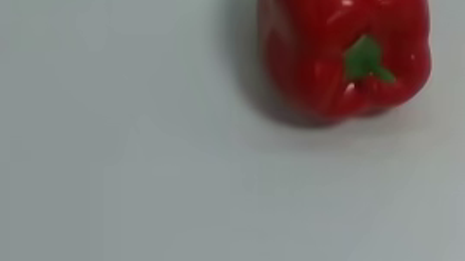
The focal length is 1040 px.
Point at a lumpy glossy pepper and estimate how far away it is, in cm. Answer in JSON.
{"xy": [348, 26], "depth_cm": 42.4}
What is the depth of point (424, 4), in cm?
43.8
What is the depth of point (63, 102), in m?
0.461
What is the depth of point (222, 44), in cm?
48.5
